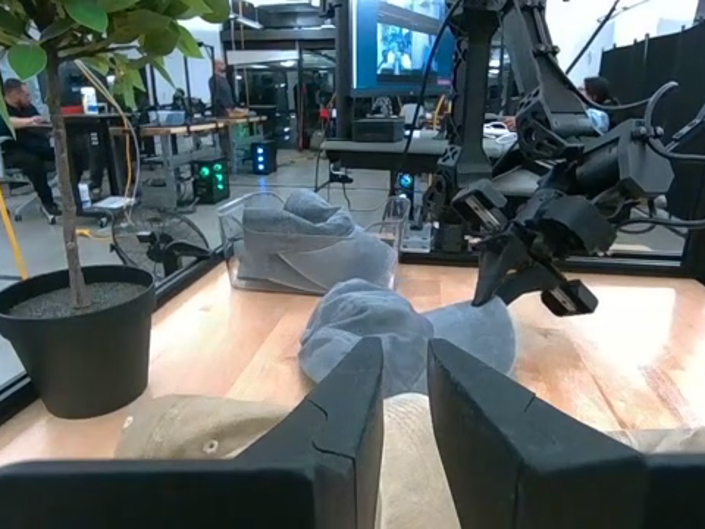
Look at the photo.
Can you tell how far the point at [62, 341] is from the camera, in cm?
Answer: I'd say 34.5 cm.
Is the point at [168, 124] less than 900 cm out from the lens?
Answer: Yes
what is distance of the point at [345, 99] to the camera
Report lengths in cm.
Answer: 110.1 cm or so.
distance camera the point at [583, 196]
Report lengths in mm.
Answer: Roughly 471 mm from the viewpoint.
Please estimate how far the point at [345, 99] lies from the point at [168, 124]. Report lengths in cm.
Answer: I get 287.3 cm.
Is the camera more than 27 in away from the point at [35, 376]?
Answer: No
